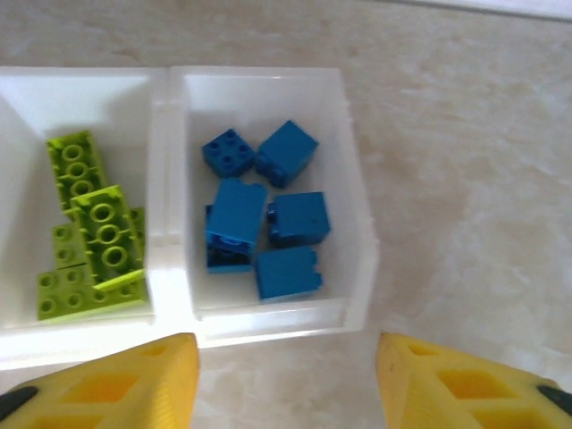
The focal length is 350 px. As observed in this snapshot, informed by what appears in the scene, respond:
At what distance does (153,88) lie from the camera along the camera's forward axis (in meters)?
0.228

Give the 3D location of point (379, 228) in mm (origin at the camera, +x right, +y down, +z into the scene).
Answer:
(79, 9, 300)

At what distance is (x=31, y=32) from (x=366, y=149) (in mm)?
337

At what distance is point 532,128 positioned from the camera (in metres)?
0.364

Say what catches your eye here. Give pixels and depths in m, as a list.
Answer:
- end bin (269, 320): 0.222 m

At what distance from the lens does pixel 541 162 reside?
1.145 feet

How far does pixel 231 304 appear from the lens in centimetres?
25.8

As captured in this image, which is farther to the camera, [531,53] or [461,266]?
[531,53]

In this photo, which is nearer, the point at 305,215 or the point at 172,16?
the point at 305,215

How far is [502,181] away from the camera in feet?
1.095

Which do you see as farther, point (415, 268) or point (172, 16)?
point (172, 16)

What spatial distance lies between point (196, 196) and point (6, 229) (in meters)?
0.132

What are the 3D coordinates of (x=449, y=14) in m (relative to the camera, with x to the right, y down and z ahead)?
(0.194, -0.243, 0.414)

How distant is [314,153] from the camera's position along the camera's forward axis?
29.1cm

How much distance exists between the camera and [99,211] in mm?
237

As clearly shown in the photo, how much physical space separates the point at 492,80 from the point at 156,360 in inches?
17.26

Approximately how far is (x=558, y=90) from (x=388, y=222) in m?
0.276

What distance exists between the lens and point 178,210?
200 mm
